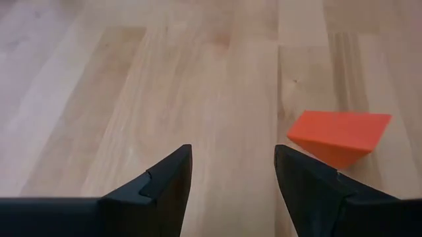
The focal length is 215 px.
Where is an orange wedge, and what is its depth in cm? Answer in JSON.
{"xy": [338, 134], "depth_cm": 13.2}
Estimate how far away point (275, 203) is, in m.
0.143
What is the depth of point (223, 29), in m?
0.221
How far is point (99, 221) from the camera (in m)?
0.037
